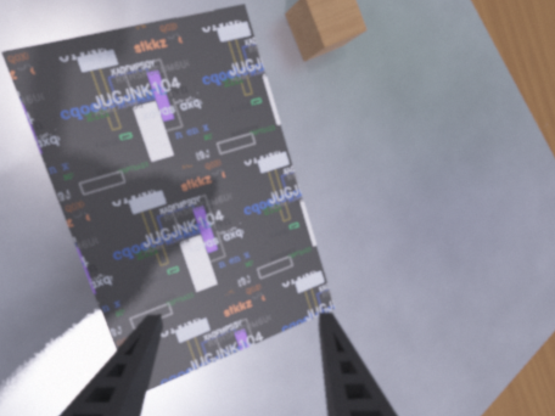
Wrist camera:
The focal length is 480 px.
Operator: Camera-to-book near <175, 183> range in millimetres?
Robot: Seen from the camera, the book near <175, 183> lies at a depth of 256 millimetres.
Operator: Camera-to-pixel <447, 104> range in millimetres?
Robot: Seen from the camera, pixel <447, 104> lies at a depth of 331 millimetres.
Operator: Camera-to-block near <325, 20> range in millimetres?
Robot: Seen from the camera, the block near <325, 20> lies at a depth of 267 millimetres.
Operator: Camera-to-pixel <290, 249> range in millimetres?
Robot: Seen from the camera, pixel <290, 249> lies at a depth of 279 millimetres.
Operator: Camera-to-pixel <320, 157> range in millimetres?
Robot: Seen from the camera, pixel <320, 157> lies at a depth of 298 millimetres.
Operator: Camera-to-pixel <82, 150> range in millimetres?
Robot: Seen from the camera, pixel <82, 150> lies at a depth of 240 millimetres.
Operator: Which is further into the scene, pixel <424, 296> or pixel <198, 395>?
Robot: As for pixel <424, 296> and pixel <198, 395>, the farther away is pixel <424, 296>.
